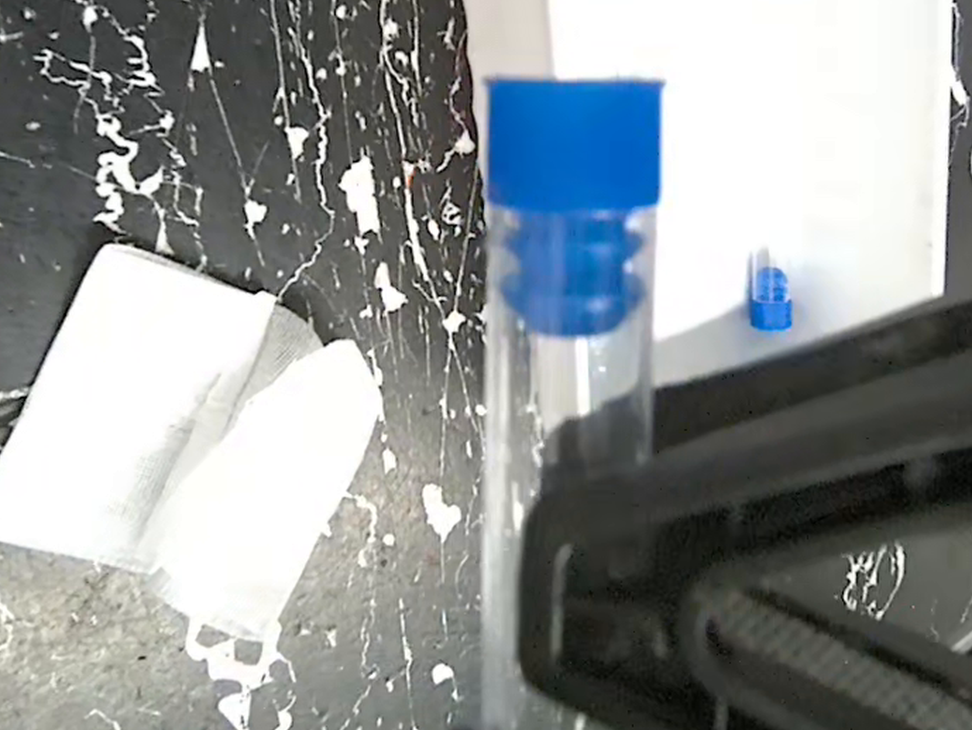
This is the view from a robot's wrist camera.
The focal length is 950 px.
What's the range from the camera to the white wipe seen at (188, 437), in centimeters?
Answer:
Roughly 24.0 centimeters
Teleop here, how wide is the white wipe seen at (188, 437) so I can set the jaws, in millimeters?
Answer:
Roughly 82 millimeters
